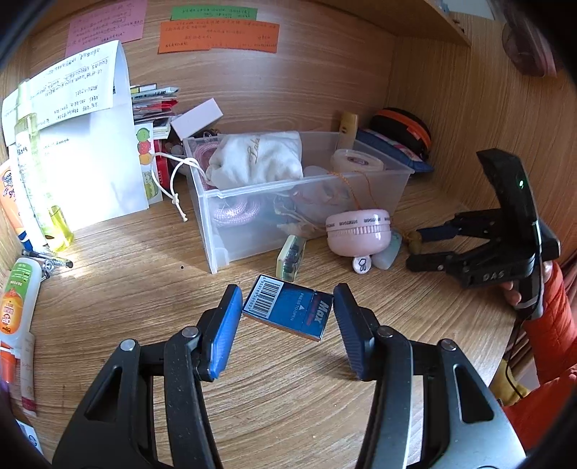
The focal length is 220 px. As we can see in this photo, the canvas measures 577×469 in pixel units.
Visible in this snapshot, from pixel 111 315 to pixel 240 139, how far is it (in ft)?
0.64

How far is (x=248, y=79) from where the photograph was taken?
323mm

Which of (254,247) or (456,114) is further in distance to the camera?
(456,114)

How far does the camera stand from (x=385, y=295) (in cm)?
18.5

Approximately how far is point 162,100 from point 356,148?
29.0 cm

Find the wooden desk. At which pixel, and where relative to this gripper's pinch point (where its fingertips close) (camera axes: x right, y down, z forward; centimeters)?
[152,253], offset (-13.9, -1.5, 6.4)

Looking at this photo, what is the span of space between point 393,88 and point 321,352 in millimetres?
598

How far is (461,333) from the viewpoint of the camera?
14.8 centimetres

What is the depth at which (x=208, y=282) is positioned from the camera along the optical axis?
180mm

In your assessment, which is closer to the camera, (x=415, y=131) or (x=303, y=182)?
(x=303, y=182)

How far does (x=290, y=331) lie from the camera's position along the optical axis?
10.5cm

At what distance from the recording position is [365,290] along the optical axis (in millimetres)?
189

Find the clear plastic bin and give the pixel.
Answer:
(307, 202)

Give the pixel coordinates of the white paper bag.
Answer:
[90,159]

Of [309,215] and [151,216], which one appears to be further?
[151,216]

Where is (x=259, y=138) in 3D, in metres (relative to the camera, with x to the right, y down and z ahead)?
(-0.027, -0.086, 0.189)

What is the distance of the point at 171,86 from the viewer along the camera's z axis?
26.8 centimetres

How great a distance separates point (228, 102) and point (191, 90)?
0.243 feet

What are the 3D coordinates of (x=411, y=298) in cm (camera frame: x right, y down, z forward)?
(11.7, 6.2, 18.3)

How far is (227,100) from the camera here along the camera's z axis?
0.33 meters
